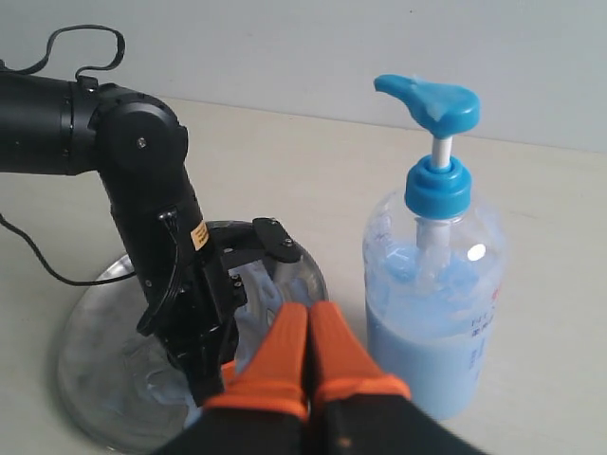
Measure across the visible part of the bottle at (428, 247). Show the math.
Actual size ≈ 8.3 cm
Endpoints: (362, 243), (504, 253)
Apparent size = √((504 - 362)² + (253 - 243)²) = 142 px
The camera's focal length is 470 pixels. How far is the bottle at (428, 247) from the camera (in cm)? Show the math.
Depth = focal length × actual size / apparent size = 470 × 8.3 / 142 = 27.5 cm
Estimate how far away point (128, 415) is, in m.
0.392
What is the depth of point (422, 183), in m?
0.253
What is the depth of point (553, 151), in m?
0.603
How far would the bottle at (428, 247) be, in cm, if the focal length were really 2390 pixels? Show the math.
Depth = focal length × actual size / apparent size = 2390 × 8.3 / 142 = 139.7 cm
